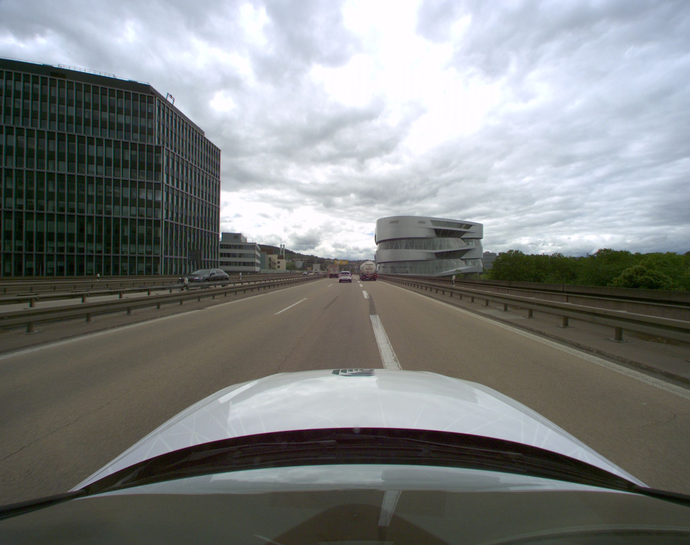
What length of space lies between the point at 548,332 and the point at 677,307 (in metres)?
2.16

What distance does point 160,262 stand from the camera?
59716mm

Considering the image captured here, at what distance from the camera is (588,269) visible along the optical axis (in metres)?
42.2

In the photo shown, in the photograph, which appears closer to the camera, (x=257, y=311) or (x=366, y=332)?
(x=366, y=332)

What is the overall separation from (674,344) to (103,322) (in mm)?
13859

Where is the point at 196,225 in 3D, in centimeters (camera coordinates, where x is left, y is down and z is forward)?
(4303, -1251, 7242)

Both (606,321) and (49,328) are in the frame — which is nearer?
(606,321)

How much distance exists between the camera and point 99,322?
25.1 ft

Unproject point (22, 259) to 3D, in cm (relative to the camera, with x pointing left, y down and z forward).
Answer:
(6733, -237, 5307)

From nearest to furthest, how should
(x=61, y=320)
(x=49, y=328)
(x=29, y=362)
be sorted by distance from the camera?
(x=29, y=362) → (x=49, y=328) → (x=61, y=320)

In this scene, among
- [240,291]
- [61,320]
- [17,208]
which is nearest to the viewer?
[61,320]

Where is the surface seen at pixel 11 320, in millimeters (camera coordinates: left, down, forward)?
(7390, 1060, 5647)

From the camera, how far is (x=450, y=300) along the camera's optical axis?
13003 millimetres

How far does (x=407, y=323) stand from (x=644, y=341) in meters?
4.91

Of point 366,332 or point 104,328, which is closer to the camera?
point 366,332

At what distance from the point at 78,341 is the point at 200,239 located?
256ft

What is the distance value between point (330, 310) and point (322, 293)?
845 cm

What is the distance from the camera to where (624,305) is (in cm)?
608

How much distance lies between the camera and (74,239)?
181ft

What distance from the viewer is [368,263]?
43318 mm

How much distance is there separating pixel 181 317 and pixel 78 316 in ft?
8.81

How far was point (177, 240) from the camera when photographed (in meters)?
64.7

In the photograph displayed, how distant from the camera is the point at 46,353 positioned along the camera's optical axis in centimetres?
508
